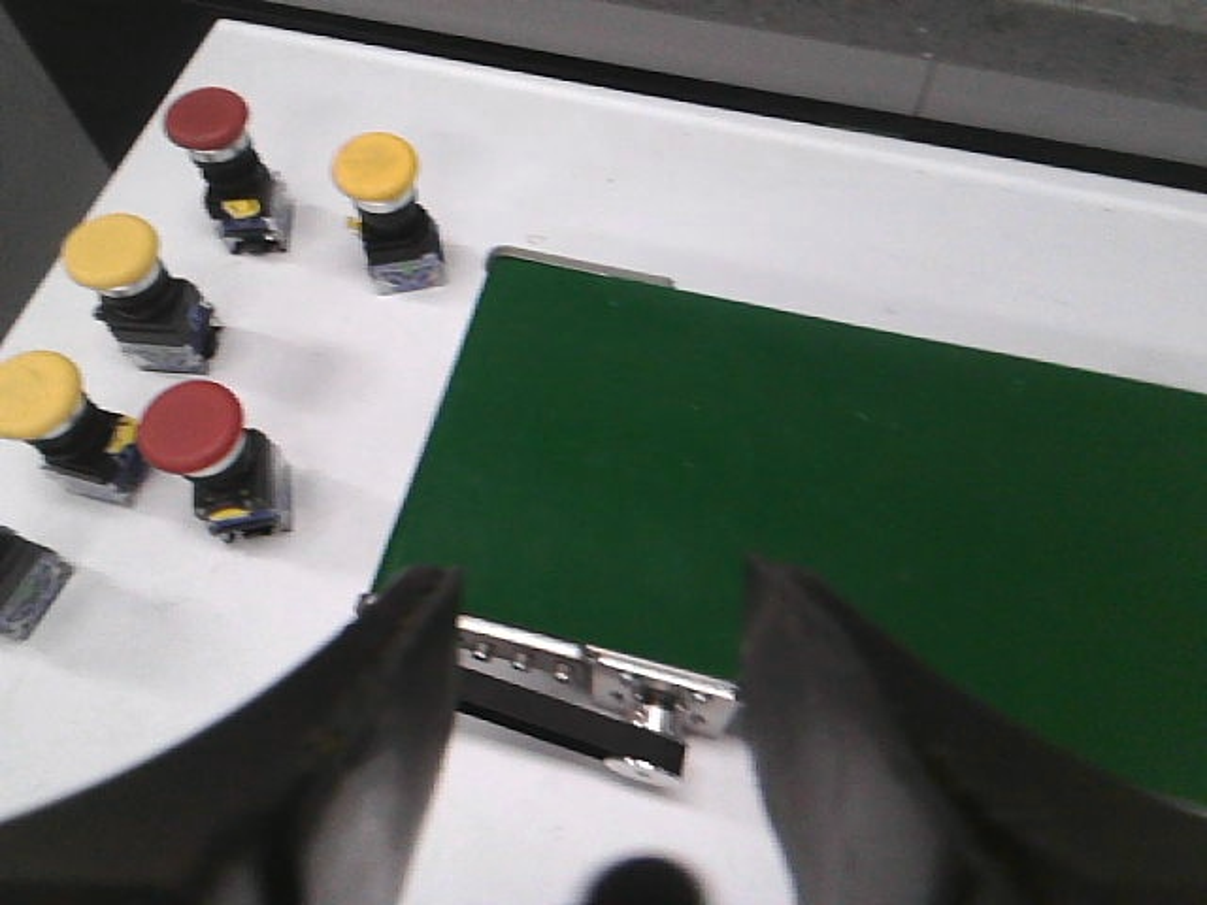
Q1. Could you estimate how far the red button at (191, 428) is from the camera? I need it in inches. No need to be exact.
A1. Approx. 13 inches

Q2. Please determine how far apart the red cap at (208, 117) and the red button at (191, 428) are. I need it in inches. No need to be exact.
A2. Approx. 6 inches

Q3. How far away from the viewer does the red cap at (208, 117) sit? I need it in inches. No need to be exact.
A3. Approx. 16 inches

